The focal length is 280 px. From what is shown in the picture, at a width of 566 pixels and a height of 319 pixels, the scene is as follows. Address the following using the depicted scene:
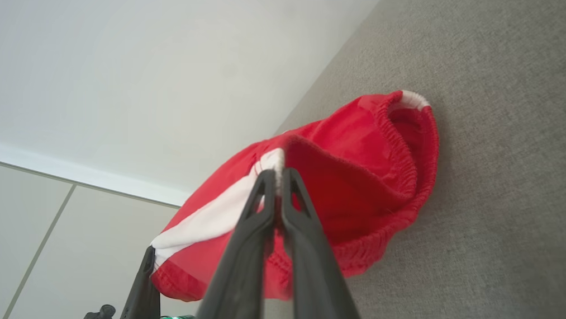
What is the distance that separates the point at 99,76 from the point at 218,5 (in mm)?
381

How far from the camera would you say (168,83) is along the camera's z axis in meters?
0.691

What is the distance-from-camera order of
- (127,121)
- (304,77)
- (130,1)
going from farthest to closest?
(127,121), (304,77), (130,1)

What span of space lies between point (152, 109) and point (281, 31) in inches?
17.30

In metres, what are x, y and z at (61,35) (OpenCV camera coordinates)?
(-0.477, -0.266, 0.574)

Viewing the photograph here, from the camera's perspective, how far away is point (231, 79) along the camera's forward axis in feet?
2.218

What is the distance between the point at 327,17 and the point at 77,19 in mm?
504

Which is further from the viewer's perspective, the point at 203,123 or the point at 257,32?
the point at 203,123

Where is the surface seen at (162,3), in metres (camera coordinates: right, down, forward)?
(-0.231, -0.298, 0.514)

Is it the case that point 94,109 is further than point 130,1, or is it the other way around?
point 94,109

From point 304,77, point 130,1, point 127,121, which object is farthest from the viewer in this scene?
point 127,121

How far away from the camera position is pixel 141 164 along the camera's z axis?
1011 mm

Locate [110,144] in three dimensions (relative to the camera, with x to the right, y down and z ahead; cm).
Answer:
(-56.8, -4.9, 91.0)

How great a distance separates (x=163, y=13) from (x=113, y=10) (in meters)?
0.100

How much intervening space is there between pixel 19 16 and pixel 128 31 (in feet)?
0.701

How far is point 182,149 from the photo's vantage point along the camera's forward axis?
0.933 metres

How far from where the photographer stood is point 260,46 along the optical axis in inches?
23.37

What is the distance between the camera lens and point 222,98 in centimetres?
73.2

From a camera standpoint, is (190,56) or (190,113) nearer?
(190,56)

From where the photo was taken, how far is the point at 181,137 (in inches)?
34.56

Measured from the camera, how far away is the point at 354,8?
20.25 inches

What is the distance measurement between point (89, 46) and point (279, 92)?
443 mm

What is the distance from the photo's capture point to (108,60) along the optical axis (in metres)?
0.634
